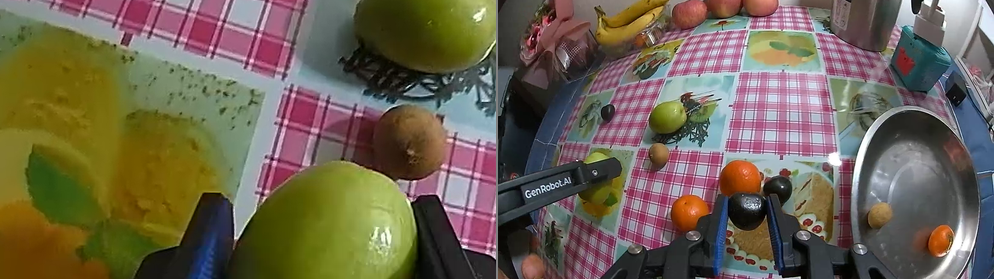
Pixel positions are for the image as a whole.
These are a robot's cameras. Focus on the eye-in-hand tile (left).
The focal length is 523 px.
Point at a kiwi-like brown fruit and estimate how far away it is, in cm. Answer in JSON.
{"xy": [409, 143], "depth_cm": 17.0}
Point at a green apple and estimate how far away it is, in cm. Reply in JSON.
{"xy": [320, 271], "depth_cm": 8.7}
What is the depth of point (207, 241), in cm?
9.2
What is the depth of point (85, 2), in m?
0.18
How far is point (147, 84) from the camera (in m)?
0.18
